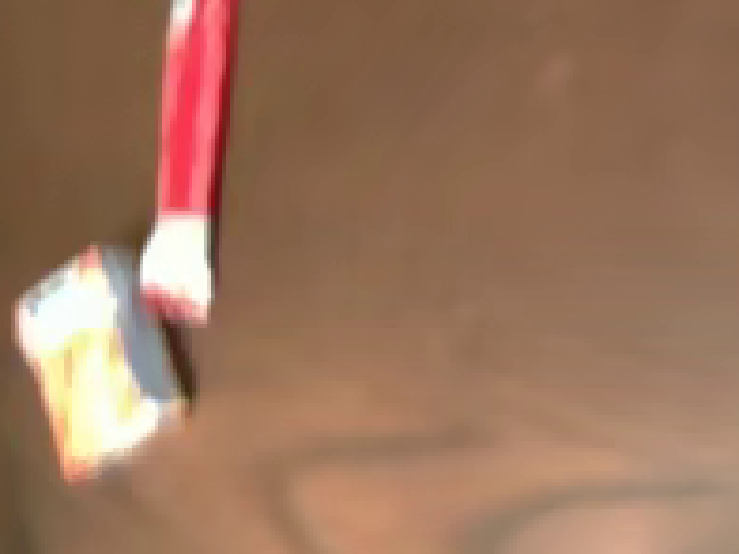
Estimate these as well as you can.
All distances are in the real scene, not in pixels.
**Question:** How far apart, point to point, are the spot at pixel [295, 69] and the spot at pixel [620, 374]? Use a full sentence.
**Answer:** The segment joining the spot at pixel [295, 69] and the spot at pixel [620, 374] has a length of 0.188 m.

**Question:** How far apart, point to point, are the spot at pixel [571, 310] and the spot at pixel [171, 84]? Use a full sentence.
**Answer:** The segment joining the spot at pixel [571, 310] and the spot at pixel [171, 84] has a length of 0.214 m.

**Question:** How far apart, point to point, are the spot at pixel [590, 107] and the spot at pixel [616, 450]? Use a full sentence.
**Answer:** The segment joining the spot at pixel [590, 107] and the spot at pixel [616, 450] has a length of 0.115 m.

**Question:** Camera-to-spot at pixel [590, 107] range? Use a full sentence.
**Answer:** The depth of the spot at pixel [590, 107] is 0.412 m.

